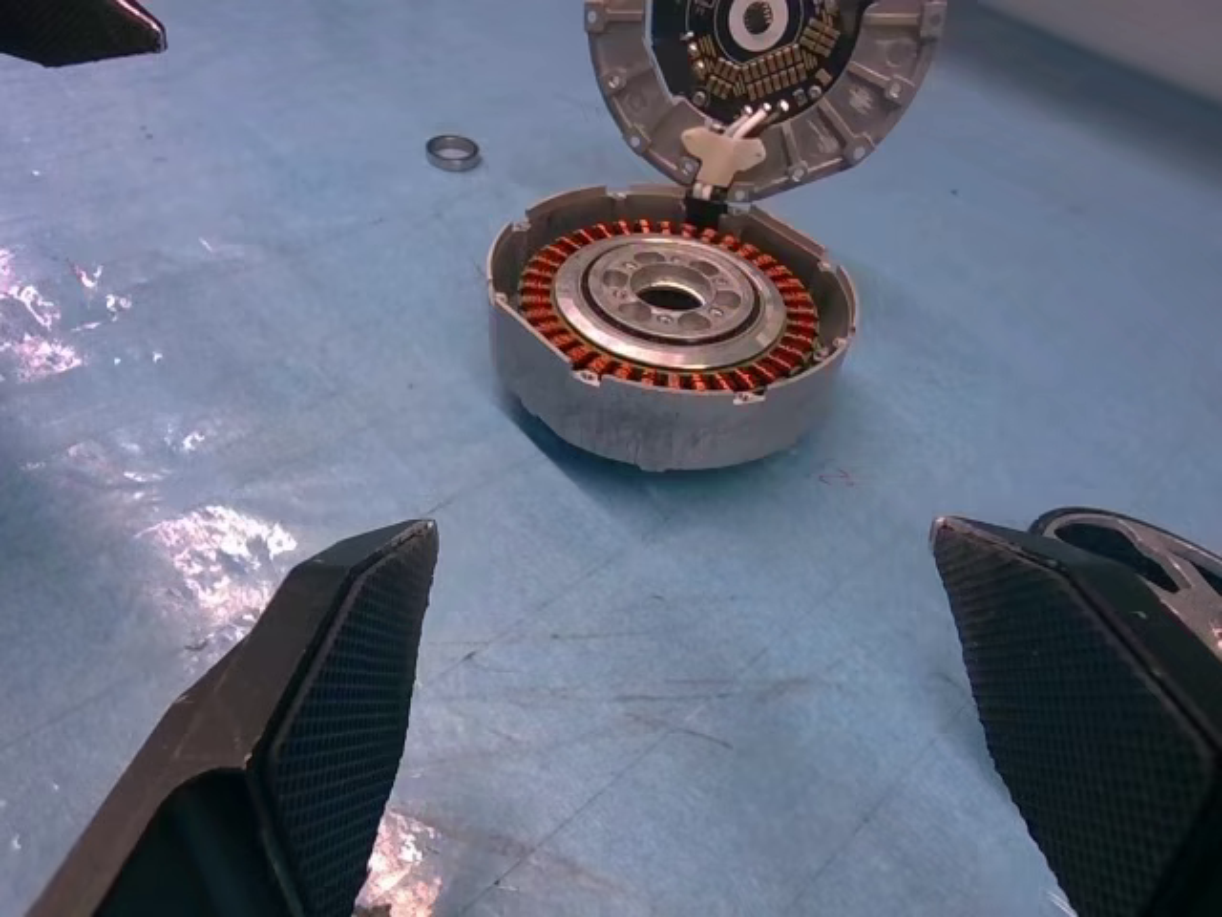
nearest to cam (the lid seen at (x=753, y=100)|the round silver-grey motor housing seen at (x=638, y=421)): round silver-grey motor housing
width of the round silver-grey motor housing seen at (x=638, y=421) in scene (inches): 3.7
